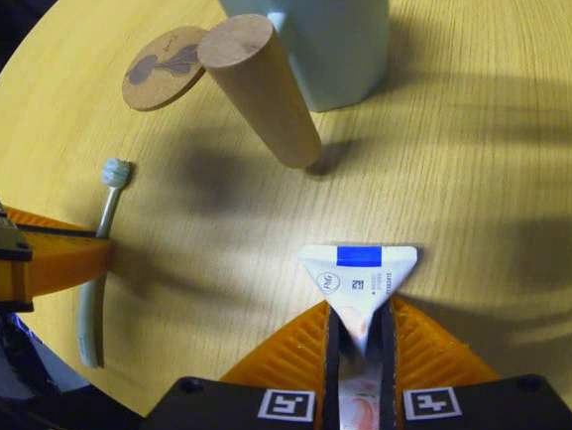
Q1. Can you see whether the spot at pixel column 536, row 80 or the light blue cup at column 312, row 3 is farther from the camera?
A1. the spot at pixel column 536, row 80

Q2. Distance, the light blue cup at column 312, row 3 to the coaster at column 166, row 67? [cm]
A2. about 15.1 cm

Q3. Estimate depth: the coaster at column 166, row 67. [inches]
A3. about 7.4 in

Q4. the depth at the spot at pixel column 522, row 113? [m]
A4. about 0.118 m

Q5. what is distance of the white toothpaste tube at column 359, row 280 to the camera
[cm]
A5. about 12.3 cm

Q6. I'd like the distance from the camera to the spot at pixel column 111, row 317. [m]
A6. about 0.177 m

